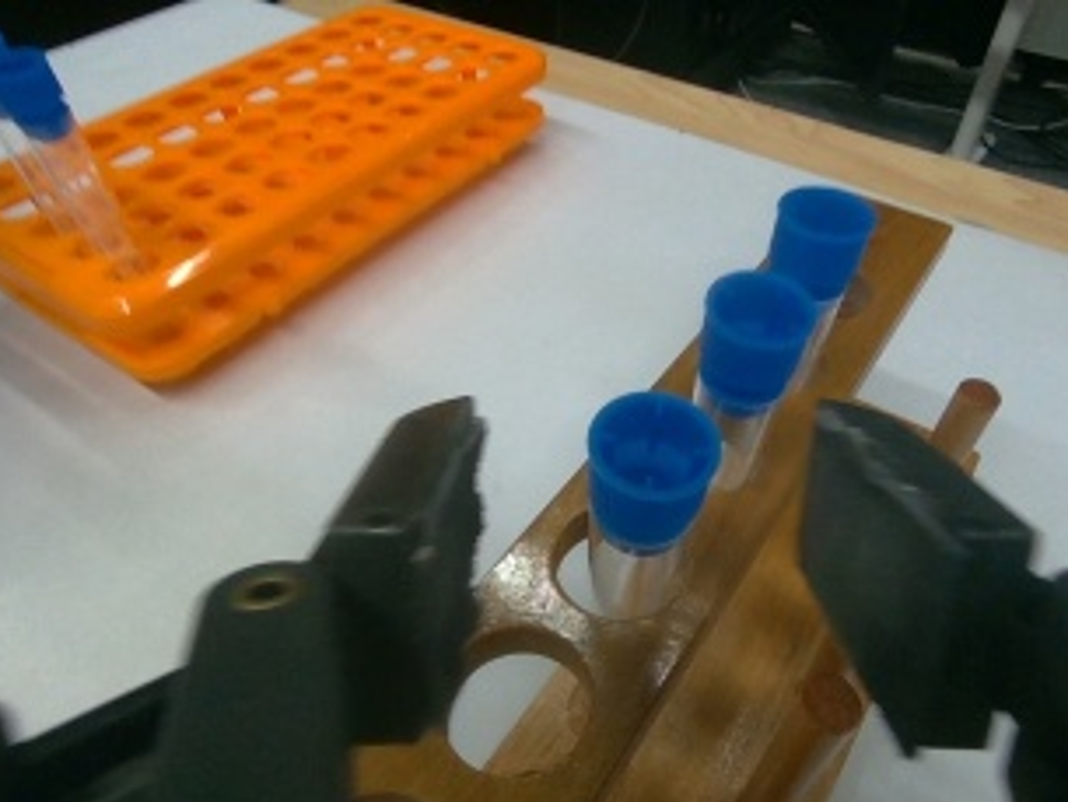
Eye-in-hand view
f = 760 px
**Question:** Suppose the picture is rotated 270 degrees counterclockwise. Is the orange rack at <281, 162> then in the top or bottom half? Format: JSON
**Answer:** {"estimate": "top"}

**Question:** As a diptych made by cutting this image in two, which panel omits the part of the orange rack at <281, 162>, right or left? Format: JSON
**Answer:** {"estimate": "right"}

